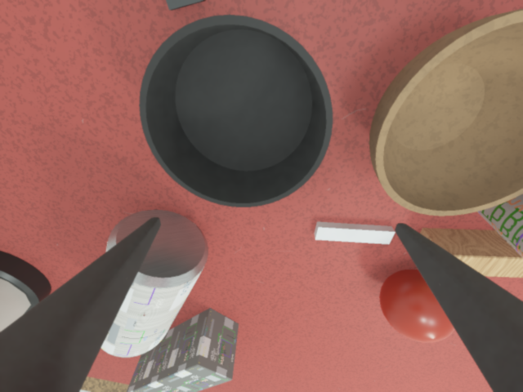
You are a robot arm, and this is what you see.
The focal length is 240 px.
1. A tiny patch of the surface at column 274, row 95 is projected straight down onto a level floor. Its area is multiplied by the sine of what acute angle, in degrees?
90 degrees.
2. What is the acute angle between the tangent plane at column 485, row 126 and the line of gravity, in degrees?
45 degrees.
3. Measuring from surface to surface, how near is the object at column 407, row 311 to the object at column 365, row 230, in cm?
3.2 cm.
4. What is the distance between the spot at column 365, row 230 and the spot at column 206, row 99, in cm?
15.0 cm.
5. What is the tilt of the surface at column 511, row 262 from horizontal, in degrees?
2 degrees.
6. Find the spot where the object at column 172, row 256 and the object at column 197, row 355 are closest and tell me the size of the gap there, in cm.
3.5 cm.
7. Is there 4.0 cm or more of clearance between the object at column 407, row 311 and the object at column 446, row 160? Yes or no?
Yes.
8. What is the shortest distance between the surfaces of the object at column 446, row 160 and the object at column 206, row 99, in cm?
2.1 cm.
